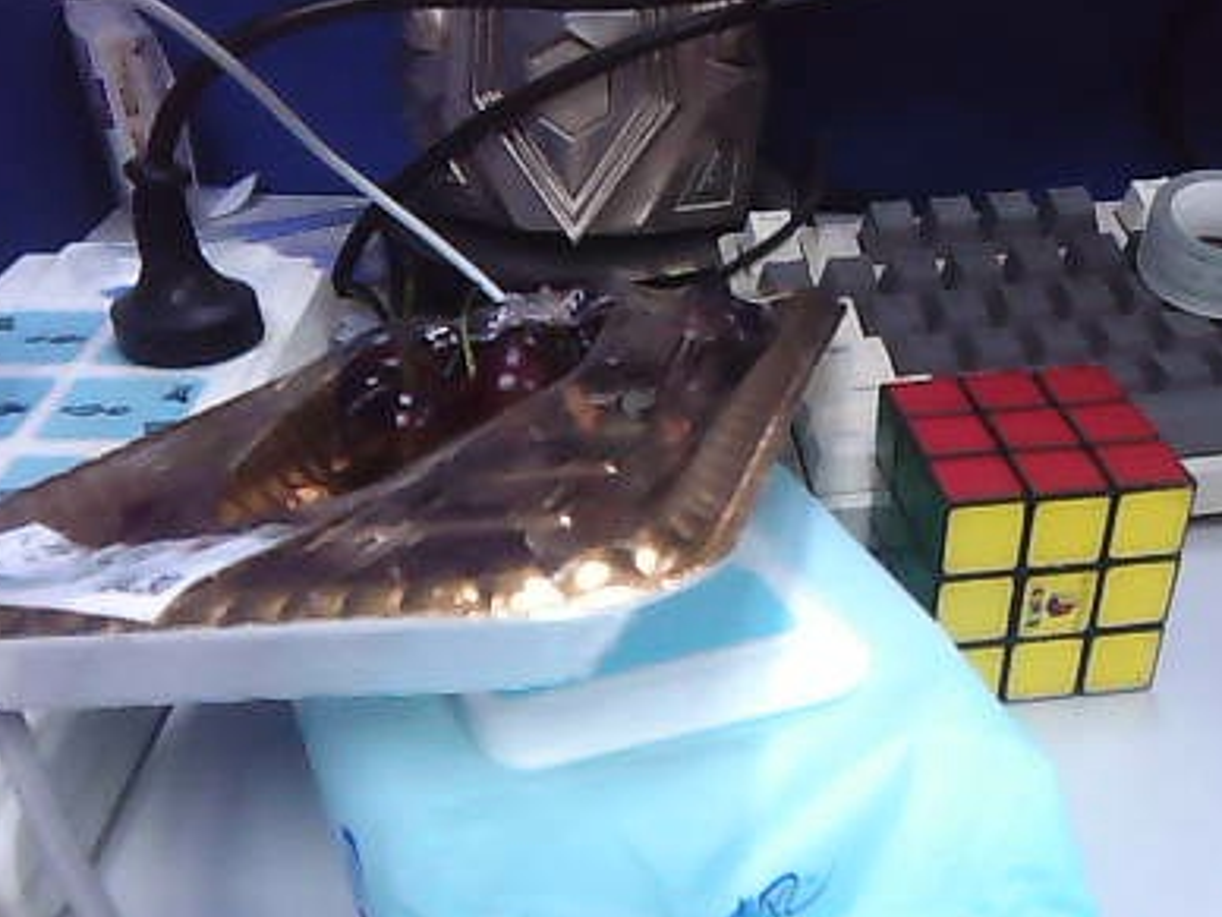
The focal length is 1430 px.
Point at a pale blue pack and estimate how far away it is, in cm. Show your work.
Location: (697, 896)
Endpoints: (361, 908), (994, 697)
Span in pixels = √((994 - 361)² + (908 - 697)²) = 667 px
True span ≈ 11.8 cm
Depth = focal length · true span / span in pixels = 1430 · 11.8 / 667 = 25.3 cm
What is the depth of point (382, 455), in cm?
29.0
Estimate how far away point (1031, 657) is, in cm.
32.2
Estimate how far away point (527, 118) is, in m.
0.441
